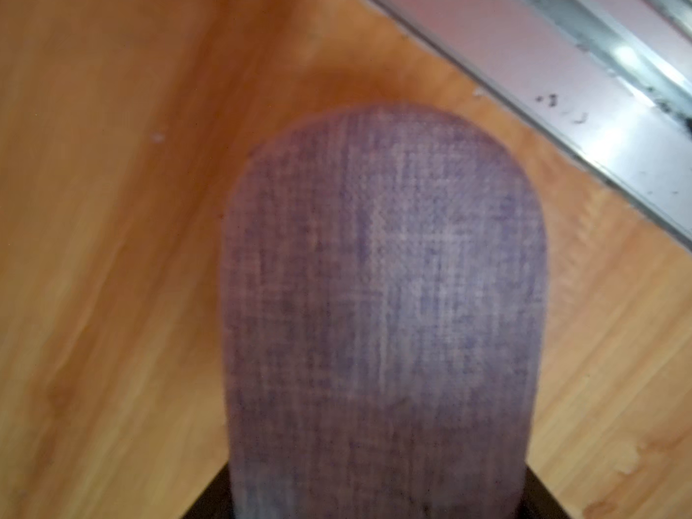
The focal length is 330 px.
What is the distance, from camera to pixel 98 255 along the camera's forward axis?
0.106 m

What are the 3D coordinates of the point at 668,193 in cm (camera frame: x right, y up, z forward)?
(10.2, 1.9, 9.5)

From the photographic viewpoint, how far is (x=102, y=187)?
0.331 ft

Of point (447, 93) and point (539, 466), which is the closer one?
point (447, 93)

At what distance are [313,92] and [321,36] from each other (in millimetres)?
13

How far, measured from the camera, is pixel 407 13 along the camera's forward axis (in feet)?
0.281

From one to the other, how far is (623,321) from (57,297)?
0.173m

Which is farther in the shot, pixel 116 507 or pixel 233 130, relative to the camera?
pixel 116 507

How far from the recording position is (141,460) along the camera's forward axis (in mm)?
123

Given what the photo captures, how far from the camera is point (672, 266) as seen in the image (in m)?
0.086

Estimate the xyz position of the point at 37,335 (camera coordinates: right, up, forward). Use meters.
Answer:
(-0.098, -0.023, 0.115)

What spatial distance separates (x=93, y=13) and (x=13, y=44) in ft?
0.078

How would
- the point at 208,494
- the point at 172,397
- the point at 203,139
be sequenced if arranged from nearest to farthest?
the point at 208,494 < the point at 203,139 < the point at 172,397

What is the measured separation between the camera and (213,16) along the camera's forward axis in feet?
0.284

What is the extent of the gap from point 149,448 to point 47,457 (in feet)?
0.123

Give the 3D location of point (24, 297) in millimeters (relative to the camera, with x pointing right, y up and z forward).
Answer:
(-99, -11, 112)

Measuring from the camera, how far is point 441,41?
8.9 cm

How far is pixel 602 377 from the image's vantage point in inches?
3.81

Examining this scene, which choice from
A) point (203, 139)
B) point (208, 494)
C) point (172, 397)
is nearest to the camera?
point (208, 494)

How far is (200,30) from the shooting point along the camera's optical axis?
88 millimetres

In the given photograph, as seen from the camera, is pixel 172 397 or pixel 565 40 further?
pixel 172 397

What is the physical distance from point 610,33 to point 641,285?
0.069 metres

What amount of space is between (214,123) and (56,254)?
2.47 inches
